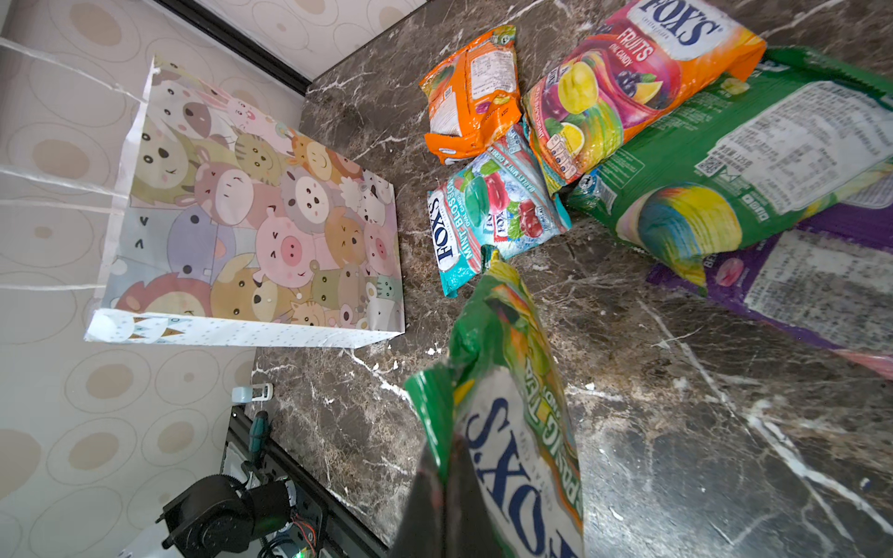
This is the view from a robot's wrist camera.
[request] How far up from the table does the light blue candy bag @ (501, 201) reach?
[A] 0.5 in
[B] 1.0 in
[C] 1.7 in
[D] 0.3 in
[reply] C
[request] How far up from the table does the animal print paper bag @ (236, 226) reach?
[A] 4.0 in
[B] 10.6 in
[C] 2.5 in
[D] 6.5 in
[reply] B
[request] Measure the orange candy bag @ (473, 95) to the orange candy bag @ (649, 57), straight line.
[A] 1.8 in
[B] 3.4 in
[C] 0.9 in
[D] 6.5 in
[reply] D
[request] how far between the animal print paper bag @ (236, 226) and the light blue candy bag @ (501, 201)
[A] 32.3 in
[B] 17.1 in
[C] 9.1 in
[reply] C
